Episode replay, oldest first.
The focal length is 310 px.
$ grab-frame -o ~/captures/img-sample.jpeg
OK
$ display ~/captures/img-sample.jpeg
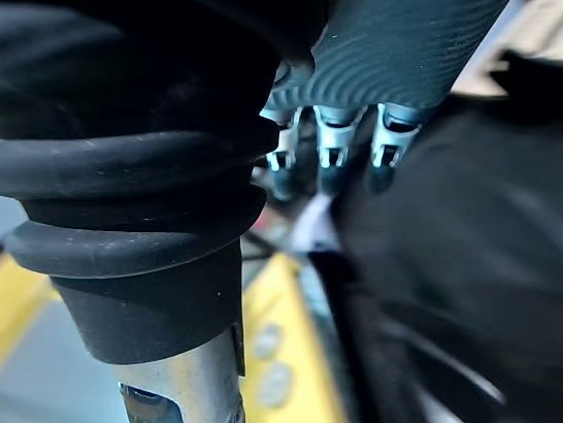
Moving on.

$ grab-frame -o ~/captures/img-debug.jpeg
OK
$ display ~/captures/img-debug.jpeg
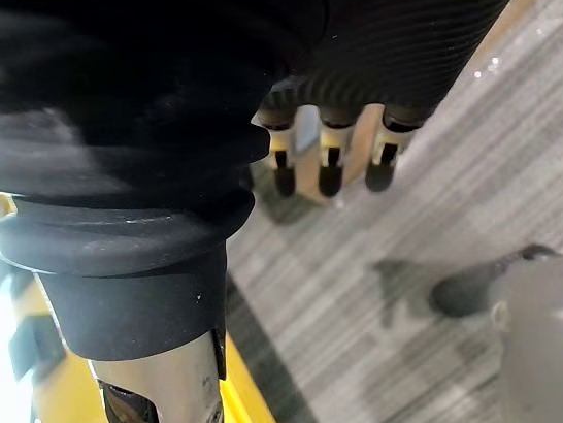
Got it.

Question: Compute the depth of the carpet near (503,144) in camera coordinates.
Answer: approx. 50.3 centimeters

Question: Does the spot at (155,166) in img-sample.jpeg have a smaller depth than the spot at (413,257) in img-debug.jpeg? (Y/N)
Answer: Y

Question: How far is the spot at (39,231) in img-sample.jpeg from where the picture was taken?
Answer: approx. 5.6 centimeters

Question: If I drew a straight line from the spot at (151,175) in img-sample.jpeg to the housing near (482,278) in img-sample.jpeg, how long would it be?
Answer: approx. 15.8 centimeters

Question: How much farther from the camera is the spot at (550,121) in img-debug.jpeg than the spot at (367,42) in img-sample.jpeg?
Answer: 41.2 centimeters

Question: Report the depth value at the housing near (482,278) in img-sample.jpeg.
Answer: approx. 14.8 centimeters

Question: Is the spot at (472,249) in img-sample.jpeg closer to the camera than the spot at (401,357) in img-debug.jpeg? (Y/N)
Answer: Y

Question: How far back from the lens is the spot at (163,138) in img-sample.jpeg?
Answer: approx. 4.9 centimeters

